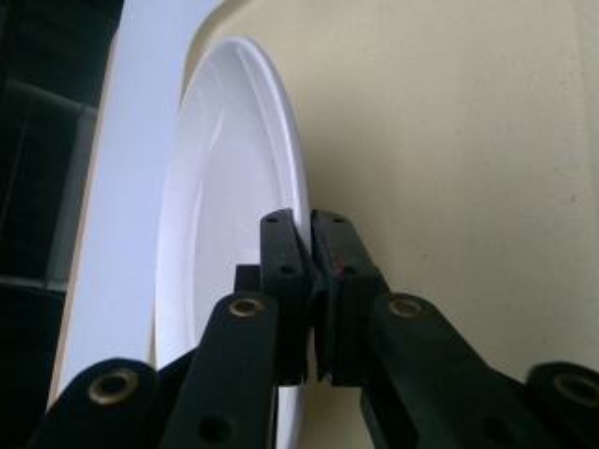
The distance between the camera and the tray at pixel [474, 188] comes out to 158 millimetres.
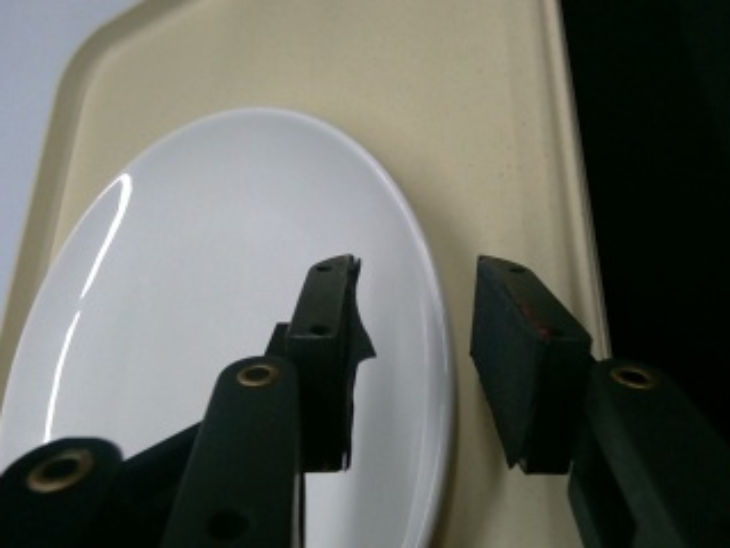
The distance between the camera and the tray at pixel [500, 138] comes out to 145 millimetres.
